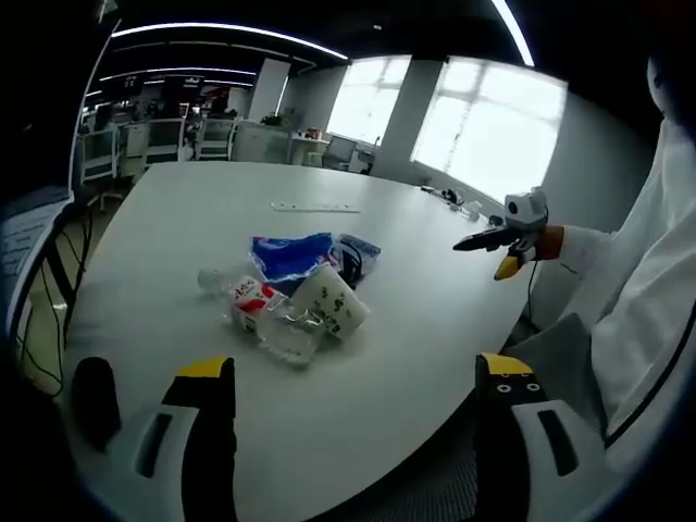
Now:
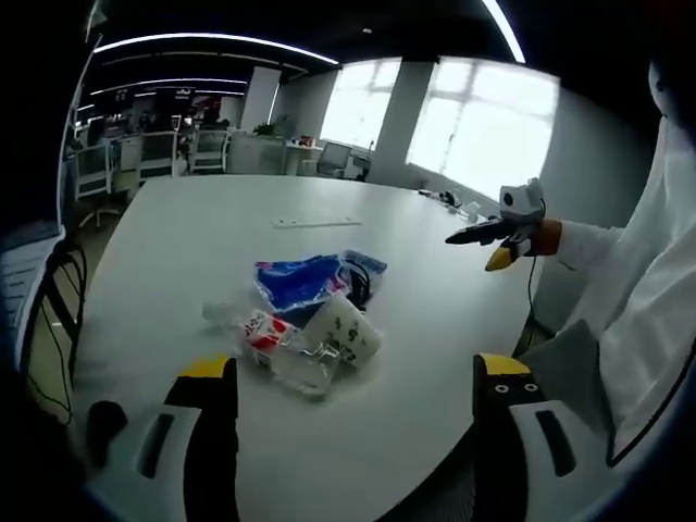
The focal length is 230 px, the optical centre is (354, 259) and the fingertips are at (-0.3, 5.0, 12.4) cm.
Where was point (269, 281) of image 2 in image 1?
[263, 253]
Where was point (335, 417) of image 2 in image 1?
[319, 387]
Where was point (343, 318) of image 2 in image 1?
[329, 288]
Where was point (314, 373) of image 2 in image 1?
[299, 341]
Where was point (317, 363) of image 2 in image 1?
[301, 332]
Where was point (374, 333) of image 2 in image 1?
[360, 306]
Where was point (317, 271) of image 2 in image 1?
[310, 247]
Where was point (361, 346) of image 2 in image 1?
[346, 317]
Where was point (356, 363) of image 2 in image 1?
[340, 335]
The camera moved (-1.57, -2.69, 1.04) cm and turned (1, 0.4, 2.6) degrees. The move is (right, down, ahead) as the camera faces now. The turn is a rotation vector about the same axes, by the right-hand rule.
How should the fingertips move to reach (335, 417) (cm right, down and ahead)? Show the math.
Same point in image 1: (319, 387)
Lens distortion: too large to triangulate
Estimated depth ≈ 20.6 cm
Right of the camera ≈ -2.1 cm
Down from the camera ≈ 17.1 cm
Offset = (right, down, depth) - fingertips = (-2.1, 17.1, 20.6) - (-0.3, 5.0, 12.4) = (-1.8, 12.1, 8.2) cm
If I closed now, would that point be between the fingertips? no
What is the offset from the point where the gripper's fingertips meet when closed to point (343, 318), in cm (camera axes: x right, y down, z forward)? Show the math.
Same point in image 1: (329, 288)
Lens distortion: small
Corrected for the turn = (329, 288) rotated by (-1, -0.4, -2.6) degrees = (329, 293)
Shift in y = 293 - 318 = -25 px
Pixels from centre = 293 - 259 = 34 px
Depth = (focal length · move down - pixels from centre · move ahead) / shift = (230 · (-2.69) - 34 · 1.04) / (-25) = (-618.7 - 35.36) / (-25) = -654.06 / (-25) = 26.2 cm
Right of the camera ≈ -1.4 cm
Down from the camera ≈ 6.9 cm
Offset = (right, down, depth) - fingertips = (-1.4, 6.9, 26.2) - (-0.3, 5.0, 12.4) = (-1.1, 1.9, 13.8) cm
If I closed now, would that point be between the fingertips? no
